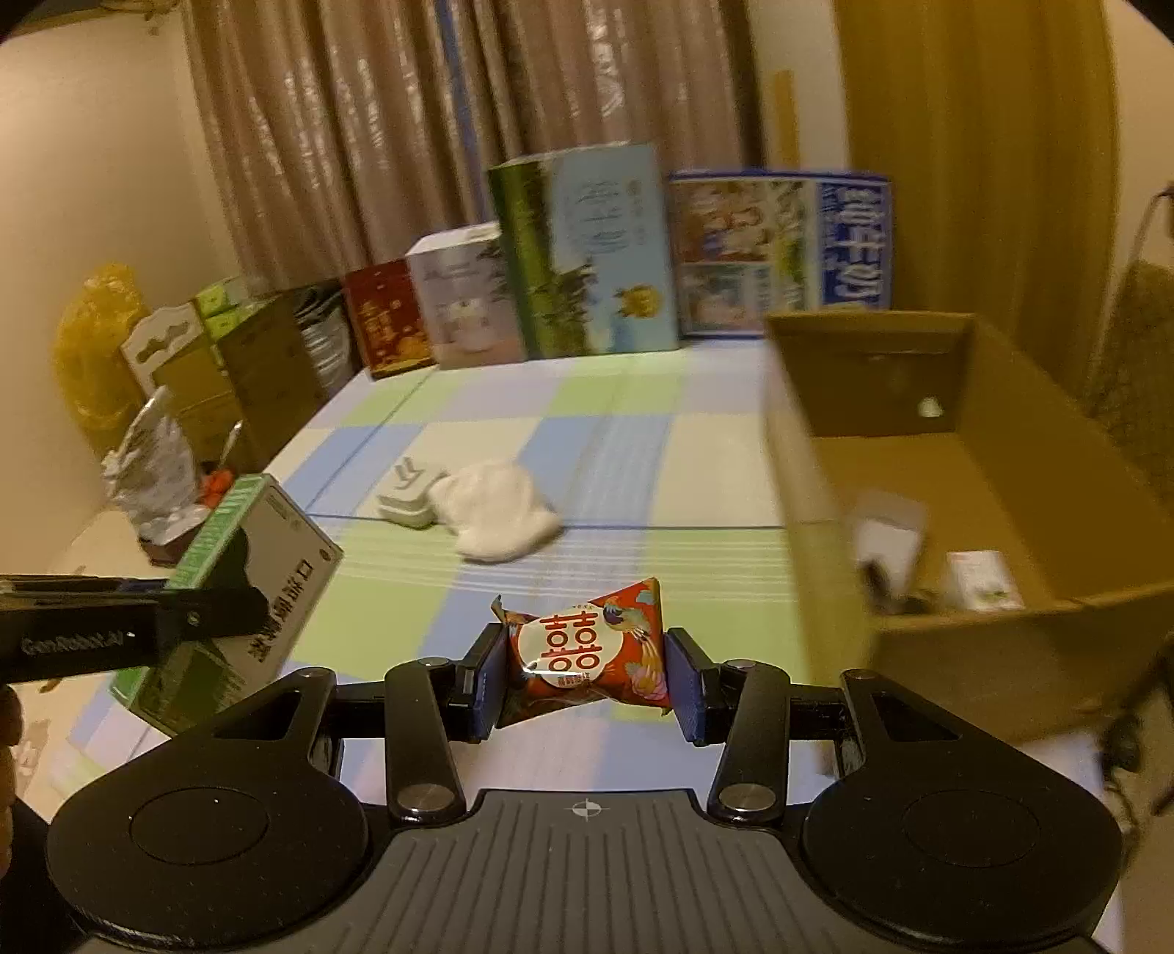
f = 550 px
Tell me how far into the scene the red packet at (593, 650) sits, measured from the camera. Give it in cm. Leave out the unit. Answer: 13.2
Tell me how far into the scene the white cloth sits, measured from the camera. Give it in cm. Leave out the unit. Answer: 43.2
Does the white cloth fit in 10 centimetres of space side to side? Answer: yes
